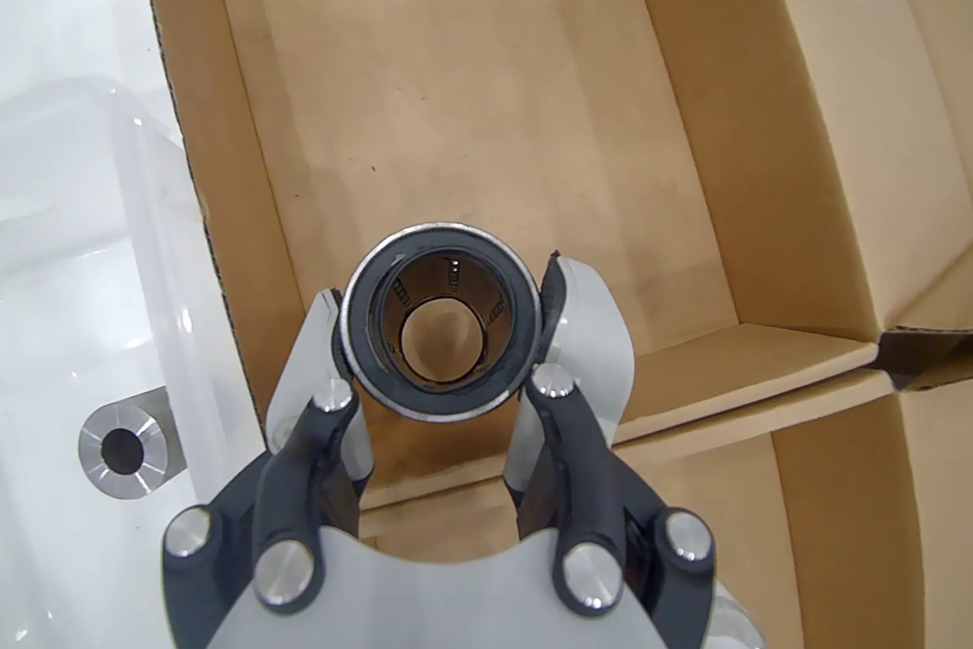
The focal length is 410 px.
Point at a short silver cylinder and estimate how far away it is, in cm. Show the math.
Pixel: (129, 443)
Opposite edges: (115, 403), (144, 496)
Size in pixels = √((144 - 115)² + (496 - 403)²) = 97 px
Actual size ≈ 3.7 cm
Depth = focal length · actual size / size in pixels = 410 · 3.7 / 97 = 15.6 cm
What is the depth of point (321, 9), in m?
0.197
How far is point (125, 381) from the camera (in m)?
0.202
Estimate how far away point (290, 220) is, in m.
0.198
